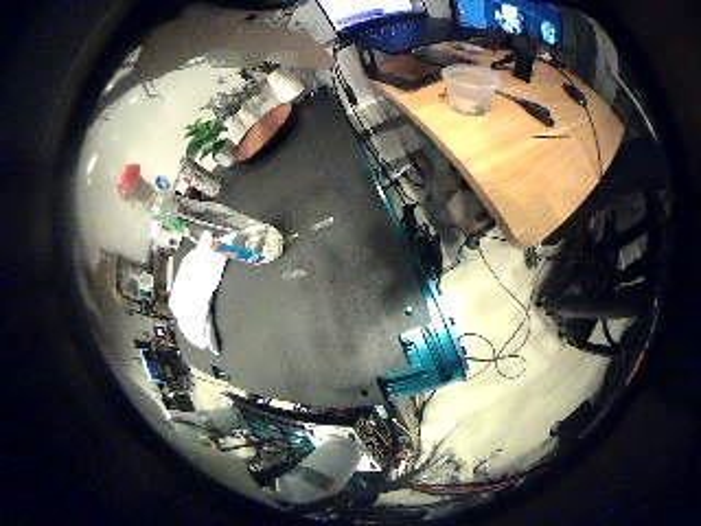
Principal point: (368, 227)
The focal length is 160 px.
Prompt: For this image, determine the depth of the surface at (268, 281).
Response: ~0.252 metres.

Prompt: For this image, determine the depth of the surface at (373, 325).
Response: ~0.185 metres.

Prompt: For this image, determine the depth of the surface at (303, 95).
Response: ~0.479 metres.

